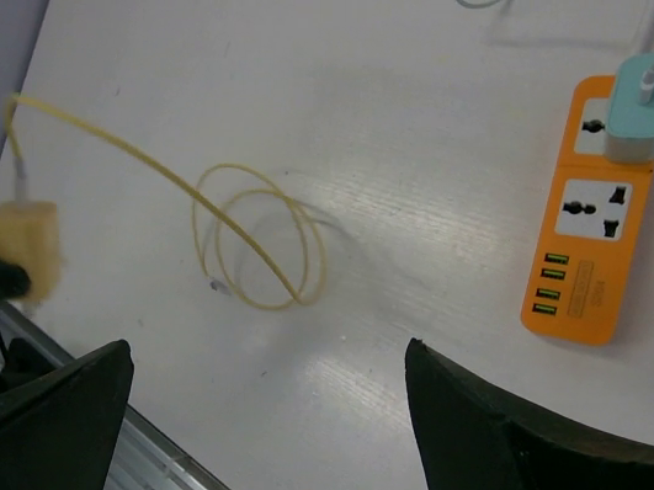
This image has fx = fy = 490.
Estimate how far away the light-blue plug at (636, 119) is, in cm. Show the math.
Physical size ~ 5.5 cm
Edges: (634, 163), (641, 55)
Apparent size = sqrt((641 - 634)**2 + (163 - 55)**2) = 108 px
Depth = focal length * physical size / apparent size = 490 * 5.5 / 108 = 25.0 cm
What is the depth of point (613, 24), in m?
0.311
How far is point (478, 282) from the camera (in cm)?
34.0
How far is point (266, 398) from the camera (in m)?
0.424
